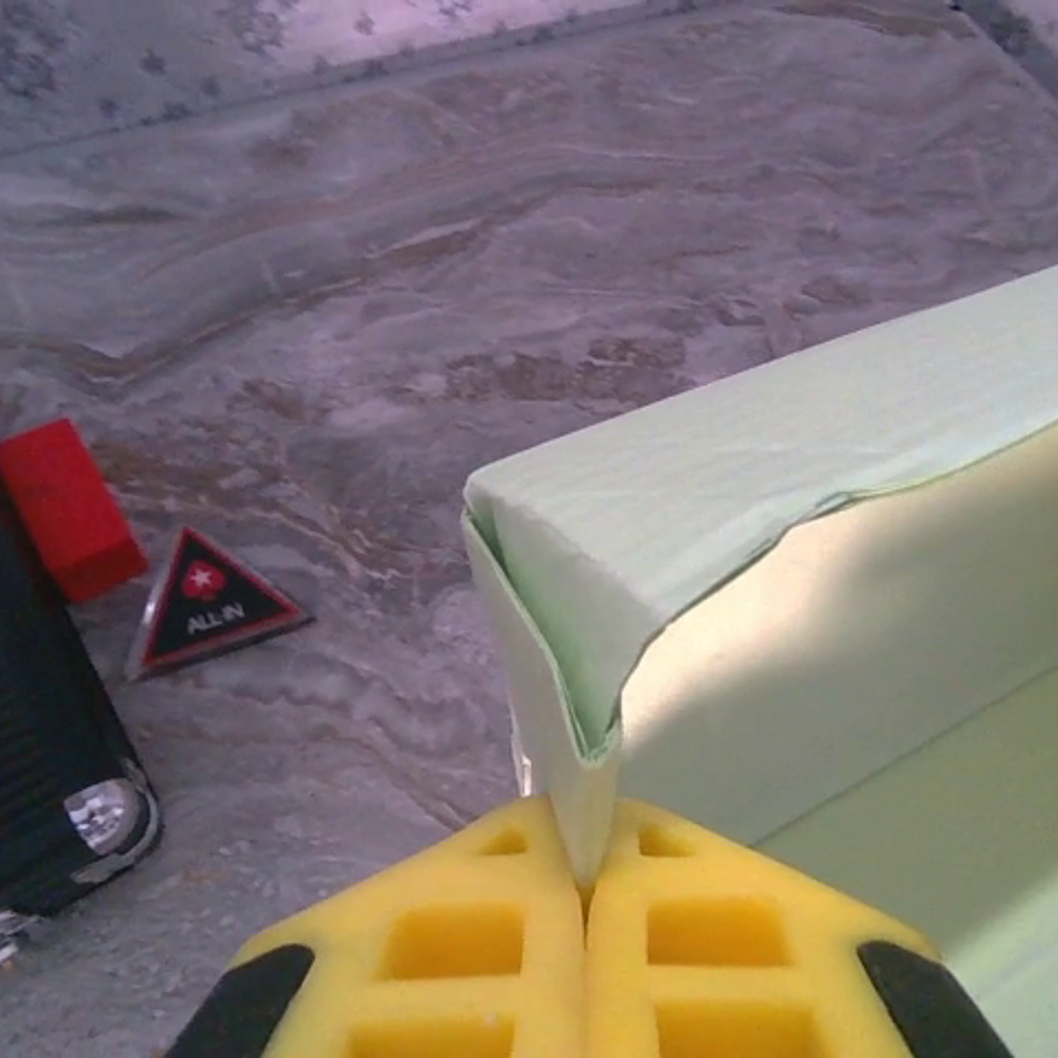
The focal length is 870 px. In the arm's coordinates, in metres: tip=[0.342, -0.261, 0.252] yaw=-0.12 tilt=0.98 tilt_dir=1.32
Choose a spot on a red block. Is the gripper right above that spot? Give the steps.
Red block: pixel (84, 541)
Where the gripper would land: (580, 855)
Gap right in the image ≈ -0.143 m
Gap up in the image ≈ 0.134 m
Image right, in the arm's axes = (cos(yaw), sin(yaw)) = (cos(-0.12), sin(-0.12)) = (0.993, -0.120)
Image up, in the arm's axes = (-sin(yaw), cos(yaw)) = (0.120, 0.993)
Move = gap right * image right + gap up * image up = -0.143 * (0.993, -0.120) + 0.134 * (0.120, 0.993) = (-0.126, 0.150) m
New position = tip + move = (0.342, -0.261) + (-0.126, 0.150) = (0.216, -0.111) m
Distance to move = sqrt((-0.126)^2 + 0.150^2) = 0.196 m
Lined up (within 0.02 m)? 0.196 >= 0.02, so no
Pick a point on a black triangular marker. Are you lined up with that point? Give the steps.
Black triangular marker: pixel (212, 607)
Where the gripper would land: (580, 855)
Gap right in the image ≈ -0.100 m
Gap up in the image ≈ 0.121 m
Image right, in the arm's axes = (cos(yaw), sin(yaw)) = (cos(-0.12), sin(-0.12)) = (0.993, -0.120)
Image up, in the arm's axes = (-sin(yaw), cos(yaw)) = (0.120, 0.993)
Move = gap right * image right + gap up * image up = -0.100 * (0.993, -0.120) + 0.121 * (0.120, 0.993) = (-0.085, 0.132) m
New position = tip + move = (0.342, -0.261) + (-0.085, 0.132) = (0.257, -0.129) m
Distance to move = sqrt((-0.085)^2 + 0.132^2) = 0.157 m
Lined up (within 0.02 m)? 0.157 >= 0.02, so no
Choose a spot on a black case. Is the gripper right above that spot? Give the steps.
Black case: pixel (1, 794)
Where the gripper would land: (580, 855)
Gap right in the image ≈ -0.130 m
Gap up in the image ≈ 0.038 m
Image right, in the arm's axes = (cos(yaw), sin(yaw)) = (cos(-0.12), sin(-0.12)) = (0.993, -0.120)
Image up, in the arm's axes = (-sin(yaw), cos(yaw)) = (0.120, 0.993)
Move = gap right * image right + gap up * image up = -0.130 * (0.993, -0.120) + 0.038 * (0.120, 0.993) = (-0.125, 0.053) m
New position = tip + move = (0.342, -0.261) + (-0.125, 0.053) = (0.217, -0.208) m
Distance to move = sqrt((-0.125)^2 + 0.053^2) = 0.136 m
Lined up (within 0.02 m)? 0.136 >= 0.02, so no
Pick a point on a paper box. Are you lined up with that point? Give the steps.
Paper box: pixel (889, 607)
Where the gripper would land: (580, 855)
Gap right in the image ≈ 0.061 m
Gap up in the image ≈ 0.049 m
Image right, in the arm's axes = (cos(yaw), sin(yaw)) = (cos(-0.12), sin(-0.12)) = (0.993, -0.120)
Image up, in the arm's axes = (-sin(yaw), cos(yaw)) = (0.120, 0.993)
Move = gap right * image right + gap up * image up = 0.061 * (0.993, -0.120) + 0.049 * (0.120, 0.993) = (0.066, 0.041) m
New position = tip + move = (0.342, -0.261) + (0.066, 0.041) = (0.408, -0.220) m
Distance to move = sqrt(0.066^2 + 0.041^2) = 0.078 m
Lined up (within 0.02 m)? 0.078 >= 0.02, so no
